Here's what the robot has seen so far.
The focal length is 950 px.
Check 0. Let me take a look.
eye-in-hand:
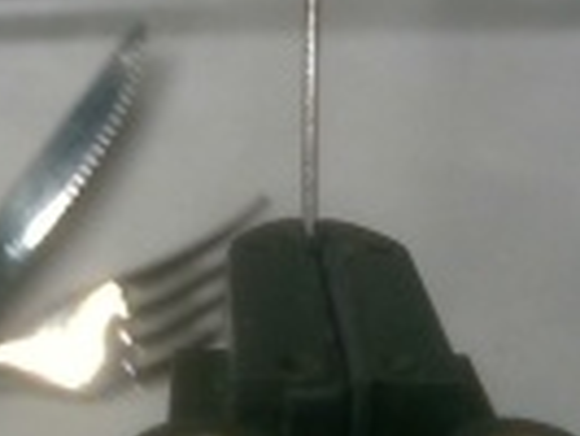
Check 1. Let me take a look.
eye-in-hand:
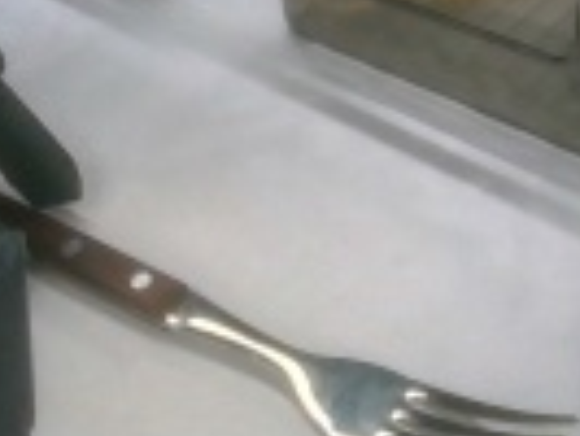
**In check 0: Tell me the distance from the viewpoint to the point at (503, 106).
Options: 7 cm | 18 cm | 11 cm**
18 cm

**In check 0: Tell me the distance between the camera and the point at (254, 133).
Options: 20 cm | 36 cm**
20 cm

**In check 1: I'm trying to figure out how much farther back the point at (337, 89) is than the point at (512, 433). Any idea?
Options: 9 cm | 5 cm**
9 cm

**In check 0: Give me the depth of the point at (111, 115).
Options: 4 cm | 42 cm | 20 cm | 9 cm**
20 cm

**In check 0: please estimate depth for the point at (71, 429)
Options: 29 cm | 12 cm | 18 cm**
18 cm

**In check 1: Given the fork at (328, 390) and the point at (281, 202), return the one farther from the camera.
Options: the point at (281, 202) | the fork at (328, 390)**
the point at (281, 202)

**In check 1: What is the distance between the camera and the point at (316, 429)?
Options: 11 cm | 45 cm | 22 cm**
22 cm

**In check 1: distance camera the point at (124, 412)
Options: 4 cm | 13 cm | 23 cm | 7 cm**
23 cm

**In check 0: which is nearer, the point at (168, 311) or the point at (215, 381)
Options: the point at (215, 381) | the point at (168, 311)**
the point at (215, 381)

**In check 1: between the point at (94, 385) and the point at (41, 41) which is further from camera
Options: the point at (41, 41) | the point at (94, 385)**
the point at (41, 41)

